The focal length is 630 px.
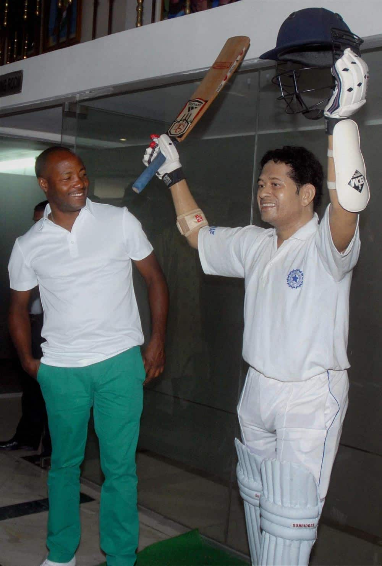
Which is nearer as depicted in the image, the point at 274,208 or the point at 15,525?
the point at 274,208

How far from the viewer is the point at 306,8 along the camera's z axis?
201cm

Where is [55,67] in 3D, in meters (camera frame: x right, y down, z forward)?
(-0.75, -1.19, 3.47)

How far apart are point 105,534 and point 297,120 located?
1680 millimetres

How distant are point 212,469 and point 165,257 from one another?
101cm

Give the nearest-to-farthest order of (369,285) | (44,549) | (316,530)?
(316,530) < (369,285) < (44,549)

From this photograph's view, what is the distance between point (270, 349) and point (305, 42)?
35.6 inches

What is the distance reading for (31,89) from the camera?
144 inches

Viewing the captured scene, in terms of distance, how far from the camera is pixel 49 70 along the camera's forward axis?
351 centimetres

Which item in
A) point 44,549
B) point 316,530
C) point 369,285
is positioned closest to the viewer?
point 316,530

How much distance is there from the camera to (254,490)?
6.25 ft

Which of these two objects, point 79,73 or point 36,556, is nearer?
point 36,556

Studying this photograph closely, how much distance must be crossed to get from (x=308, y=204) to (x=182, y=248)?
114 centimetres

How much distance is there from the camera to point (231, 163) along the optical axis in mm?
2670

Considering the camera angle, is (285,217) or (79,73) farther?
(79,73)

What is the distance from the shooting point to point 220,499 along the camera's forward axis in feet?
8.82

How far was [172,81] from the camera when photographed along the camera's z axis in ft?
9.28

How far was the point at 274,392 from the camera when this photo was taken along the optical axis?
182 cm

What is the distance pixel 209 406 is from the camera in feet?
9.13

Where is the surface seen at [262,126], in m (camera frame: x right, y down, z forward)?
(0.29, -0.63, 2.52)

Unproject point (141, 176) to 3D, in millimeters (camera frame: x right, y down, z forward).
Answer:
(-169, -361, 2127)

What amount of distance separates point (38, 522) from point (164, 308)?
49.3 inches

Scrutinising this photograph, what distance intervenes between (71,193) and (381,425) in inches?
54.3
